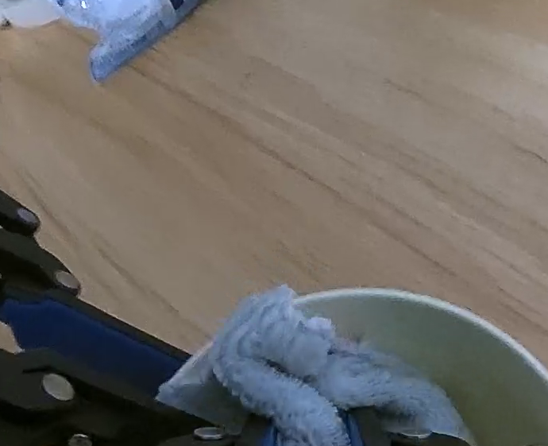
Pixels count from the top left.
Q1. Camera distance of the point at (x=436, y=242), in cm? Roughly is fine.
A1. roughly 21 cm

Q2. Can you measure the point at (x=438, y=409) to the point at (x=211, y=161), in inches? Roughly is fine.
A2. roughly 7 in

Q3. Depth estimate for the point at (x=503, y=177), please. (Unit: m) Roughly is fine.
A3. roughly 0.21 m

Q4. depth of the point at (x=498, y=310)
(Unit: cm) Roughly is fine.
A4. roughly 19 cm

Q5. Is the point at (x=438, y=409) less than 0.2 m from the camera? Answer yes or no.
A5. yes

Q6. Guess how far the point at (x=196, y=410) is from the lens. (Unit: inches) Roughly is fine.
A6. roughly 5 in

